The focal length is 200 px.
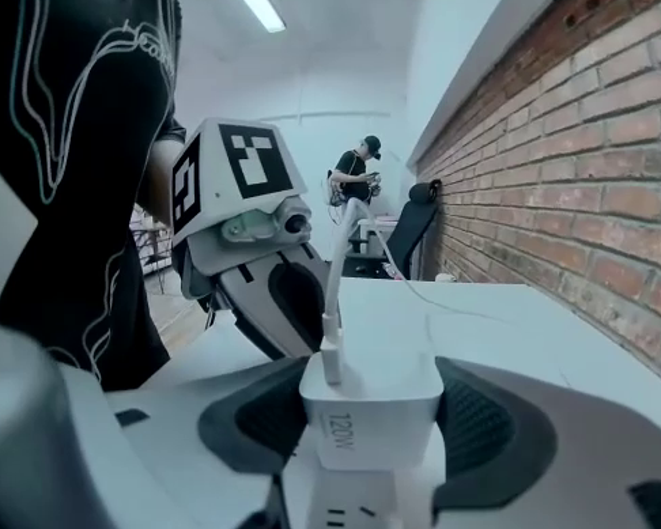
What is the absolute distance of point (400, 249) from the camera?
1328 mm

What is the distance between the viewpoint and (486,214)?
0.59 metres

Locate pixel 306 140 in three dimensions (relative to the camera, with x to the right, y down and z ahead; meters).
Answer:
(-0.374, -1.686, 2.576)

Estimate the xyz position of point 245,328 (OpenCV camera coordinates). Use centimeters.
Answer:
(-6.0, 4.4, 13.9)

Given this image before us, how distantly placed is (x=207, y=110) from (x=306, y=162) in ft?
6.86

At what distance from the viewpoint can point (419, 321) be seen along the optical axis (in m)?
0.28

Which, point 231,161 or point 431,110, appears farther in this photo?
point 431,110

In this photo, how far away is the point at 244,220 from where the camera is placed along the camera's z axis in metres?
0.14

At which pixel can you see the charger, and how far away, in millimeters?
(370,401), 67 millimeters

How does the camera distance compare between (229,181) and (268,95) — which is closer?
(229,181)

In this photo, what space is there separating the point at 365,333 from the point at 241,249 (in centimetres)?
19.2

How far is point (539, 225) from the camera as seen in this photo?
321 mm

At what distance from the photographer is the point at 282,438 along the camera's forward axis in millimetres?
68

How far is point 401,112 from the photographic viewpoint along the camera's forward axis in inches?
84.17

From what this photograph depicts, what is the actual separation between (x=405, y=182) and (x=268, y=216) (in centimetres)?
256.1

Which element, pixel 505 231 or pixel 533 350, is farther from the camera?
pixel 505 231

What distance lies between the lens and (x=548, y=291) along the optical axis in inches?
11.16

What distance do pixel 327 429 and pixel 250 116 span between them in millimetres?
3632
